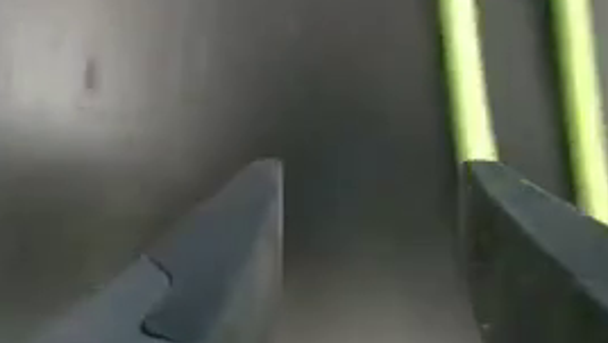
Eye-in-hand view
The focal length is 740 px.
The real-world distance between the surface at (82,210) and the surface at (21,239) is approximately 0.4 inches.
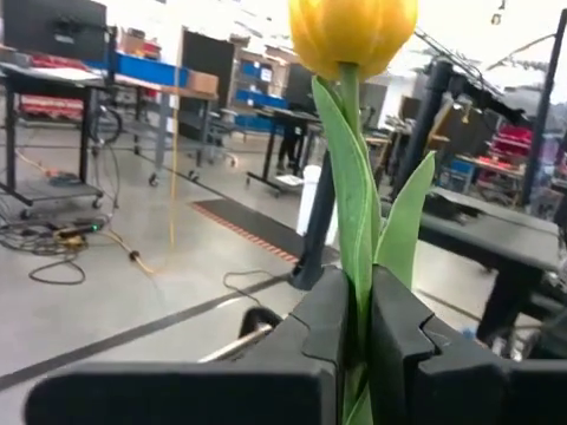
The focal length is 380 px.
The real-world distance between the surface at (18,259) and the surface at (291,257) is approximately 67.9 inches.
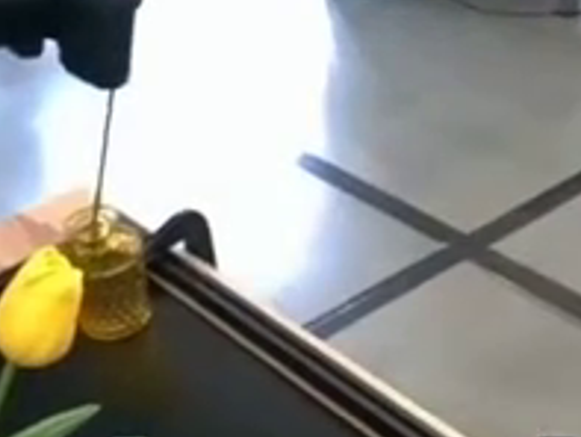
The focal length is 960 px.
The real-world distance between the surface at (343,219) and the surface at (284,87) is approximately 34.2 inches.
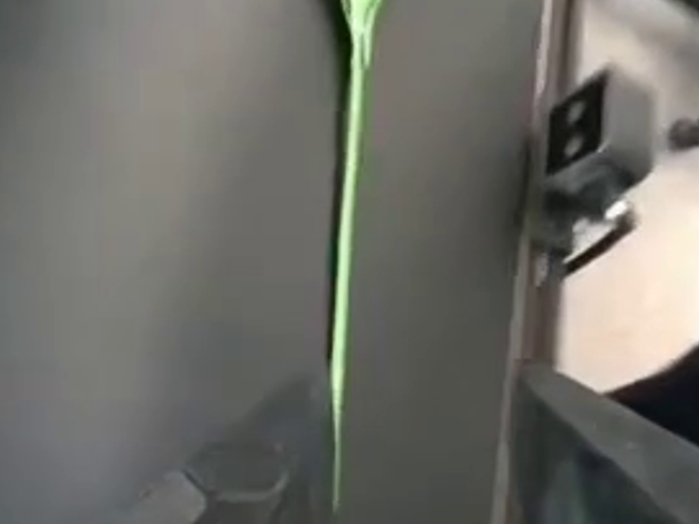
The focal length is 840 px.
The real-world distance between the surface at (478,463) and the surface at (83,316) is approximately 6.2 inches.
